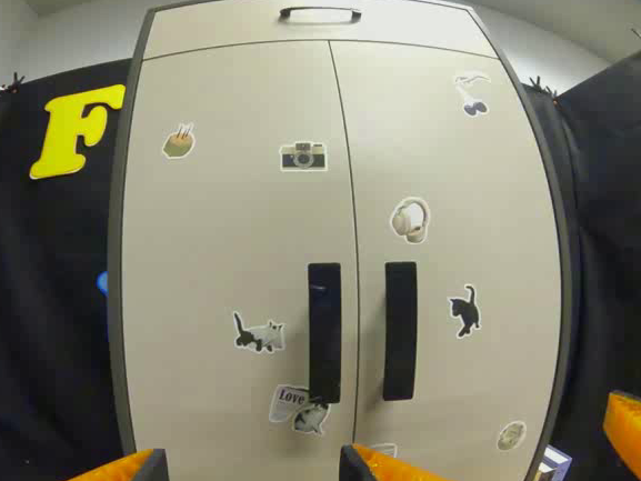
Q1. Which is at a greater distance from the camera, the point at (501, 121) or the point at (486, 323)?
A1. the point at (501, 121)

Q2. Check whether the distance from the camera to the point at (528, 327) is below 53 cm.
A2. yes

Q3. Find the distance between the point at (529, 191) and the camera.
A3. approx. 38.0 cm

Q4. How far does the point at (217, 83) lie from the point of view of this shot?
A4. approx. 39.1 cm

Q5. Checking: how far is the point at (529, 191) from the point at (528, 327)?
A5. approx. 17.8 cm

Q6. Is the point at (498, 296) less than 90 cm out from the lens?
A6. yes

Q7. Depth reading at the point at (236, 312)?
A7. approx. 34.1 cm

